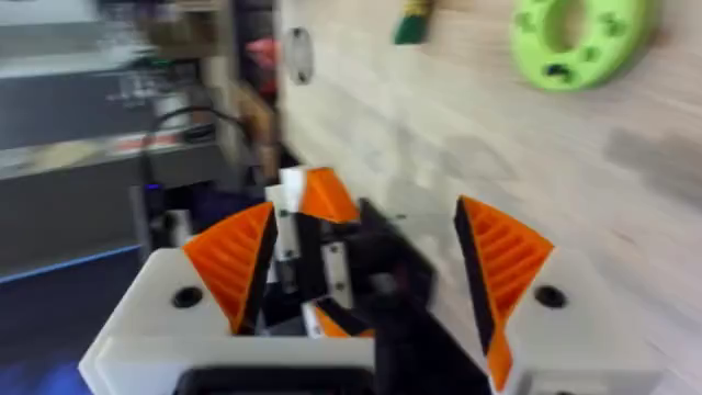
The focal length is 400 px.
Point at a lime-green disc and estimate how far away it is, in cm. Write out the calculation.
Location: (559, 67)
Edges: (512, 45), (640, 45)
Apparent span = 640 − 512 = 128 px
Actual span ≈ 8.8 cm
Depth = focal length × actual span / apparent span = 400 × 8.8 / 128 = 27.5 cm
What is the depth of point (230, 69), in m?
1.915
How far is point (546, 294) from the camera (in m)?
0.112
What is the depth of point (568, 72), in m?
0.275
